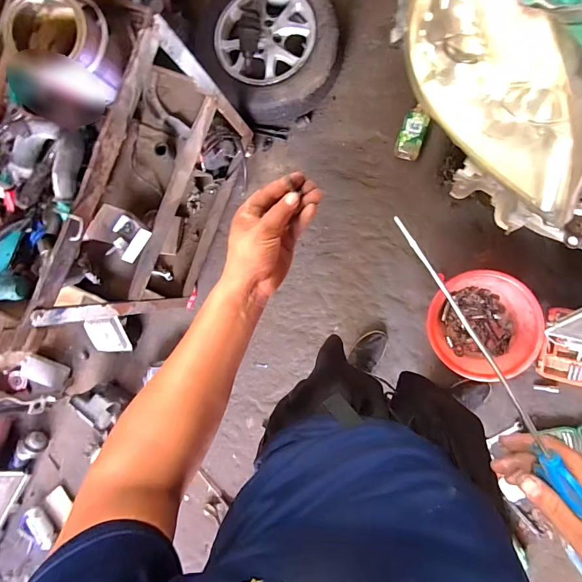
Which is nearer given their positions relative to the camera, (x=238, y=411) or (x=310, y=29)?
(x=310, y=29)

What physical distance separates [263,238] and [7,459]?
189.6 centimetres

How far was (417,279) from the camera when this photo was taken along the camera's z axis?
1.41m

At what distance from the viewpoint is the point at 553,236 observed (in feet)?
2.71

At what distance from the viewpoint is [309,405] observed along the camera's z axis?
610mm

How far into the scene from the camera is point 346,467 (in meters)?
0.43

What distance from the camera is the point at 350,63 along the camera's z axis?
1.42 meters

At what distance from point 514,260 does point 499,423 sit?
60.4cm

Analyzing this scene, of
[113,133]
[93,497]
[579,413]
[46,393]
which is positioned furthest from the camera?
[46,393]

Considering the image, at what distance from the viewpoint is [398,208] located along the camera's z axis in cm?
134.0

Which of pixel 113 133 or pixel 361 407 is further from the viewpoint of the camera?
pixel 113 133

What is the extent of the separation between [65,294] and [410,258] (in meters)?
1.15

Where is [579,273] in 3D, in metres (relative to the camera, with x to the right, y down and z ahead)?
(1.020, -0.063, 1.240)

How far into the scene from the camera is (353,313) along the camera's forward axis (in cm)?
147.0

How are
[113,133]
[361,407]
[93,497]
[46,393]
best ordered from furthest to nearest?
[46,393], [113,133], [361,407], [93,497]

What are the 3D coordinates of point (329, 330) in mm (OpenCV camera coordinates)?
(160, 153, 1496)

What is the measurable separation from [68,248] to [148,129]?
55.6 cm

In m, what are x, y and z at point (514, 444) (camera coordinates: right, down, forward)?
(0.242, 0.163, 0.396)

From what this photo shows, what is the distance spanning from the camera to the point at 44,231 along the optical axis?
2.851 ft

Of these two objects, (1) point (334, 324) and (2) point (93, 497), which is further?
(1) point (334, 324)

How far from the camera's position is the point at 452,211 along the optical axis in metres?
1.35

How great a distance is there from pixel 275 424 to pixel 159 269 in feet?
3.52

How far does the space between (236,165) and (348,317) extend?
2.439ft
